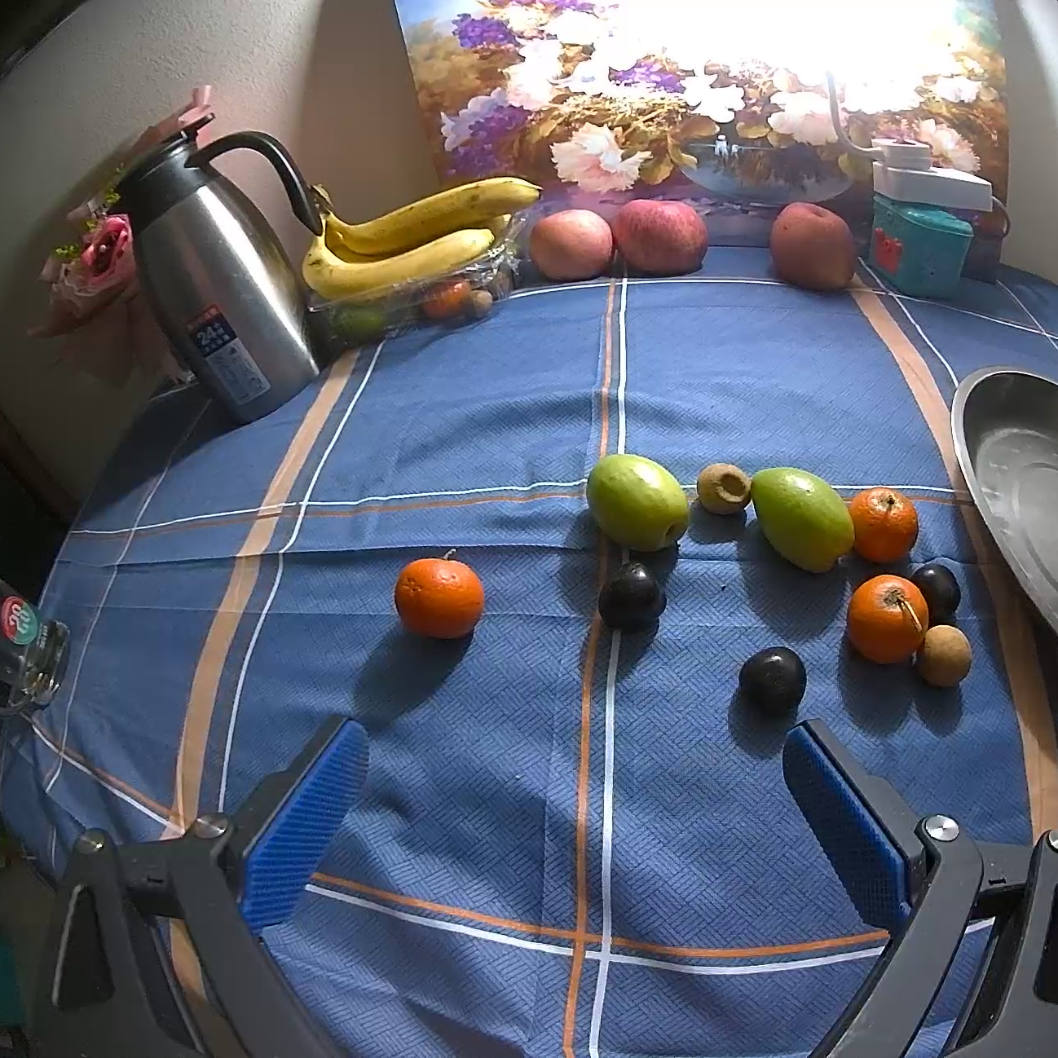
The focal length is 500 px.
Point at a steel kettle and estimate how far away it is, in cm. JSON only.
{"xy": [220, 283], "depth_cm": 26.3}
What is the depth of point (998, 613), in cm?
17.5
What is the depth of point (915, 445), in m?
0.228
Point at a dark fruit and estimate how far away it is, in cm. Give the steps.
Location: (632, 600)
Endpoints: (607, 625), (654, 578)
Apparent size = sqrt((654 - 607)**2 + (625 - 578)**2) = 66 px
Actual size ~ 2.6 cm
Distance from the camera = focal length * actual size / apparent size = 500 * 2.6 / 66 = 19.7 cm
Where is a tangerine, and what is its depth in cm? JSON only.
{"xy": [886, 610], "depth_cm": 16.3}
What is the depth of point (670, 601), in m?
0.212
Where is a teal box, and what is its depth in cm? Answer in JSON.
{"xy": [918, 243], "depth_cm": 27.0}
